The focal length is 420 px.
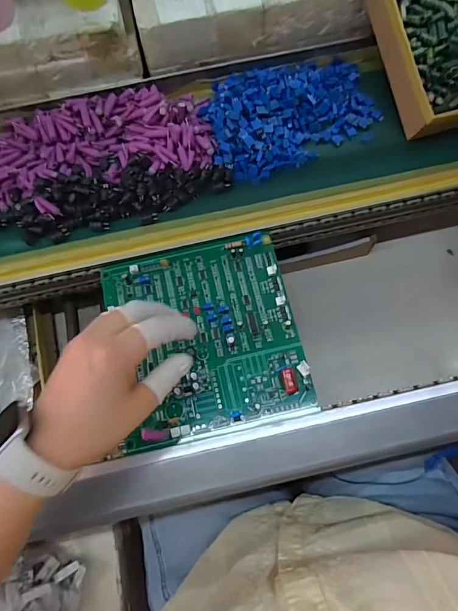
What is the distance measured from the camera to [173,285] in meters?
0.425

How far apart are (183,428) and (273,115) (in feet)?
1.109

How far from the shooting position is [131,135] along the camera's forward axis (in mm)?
466

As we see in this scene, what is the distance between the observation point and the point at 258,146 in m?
0.453

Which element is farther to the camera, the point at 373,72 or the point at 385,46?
the point at 373,72

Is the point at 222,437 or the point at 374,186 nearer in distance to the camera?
the point at 222,437

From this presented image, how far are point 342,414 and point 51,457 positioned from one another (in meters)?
0.239

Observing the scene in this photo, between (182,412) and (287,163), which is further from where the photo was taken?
(287,163)

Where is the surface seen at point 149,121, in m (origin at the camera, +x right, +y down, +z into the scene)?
(-0.085, -0.197, 0.453)

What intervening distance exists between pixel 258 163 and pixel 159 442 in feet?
0.973

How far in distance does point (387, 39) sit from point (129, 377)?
1.413 ft

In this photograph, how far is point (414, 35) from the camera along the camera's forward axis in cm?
44.0

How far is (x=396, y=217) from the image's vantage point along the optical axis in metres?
0.469

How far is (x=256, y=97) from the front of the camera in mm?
458

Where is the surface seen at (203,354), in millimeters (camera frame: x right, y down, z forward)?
(-24, 46, 400)

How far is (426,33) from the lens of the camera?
445 millimetres

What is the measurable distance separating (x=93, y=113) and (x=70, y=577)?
54.4 centimetres

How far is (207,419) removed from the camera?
382 mm

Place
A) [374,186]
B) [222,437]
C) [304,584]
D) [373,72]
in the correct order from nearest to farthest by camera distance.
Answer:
1. [304,584]
2. [222,437]
3. [374,186]
4. [373,72]

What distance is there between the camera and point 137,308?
299 millimetres

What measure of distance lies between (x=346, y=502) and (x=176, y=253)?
0.331 meters

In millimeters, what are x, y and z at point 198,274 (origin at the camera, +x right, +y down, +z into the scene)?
(-31, -32, 428)

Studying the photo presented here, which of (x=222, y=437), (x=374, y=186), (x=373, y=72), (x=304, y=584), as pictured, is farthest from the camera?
(x=373, y=72)
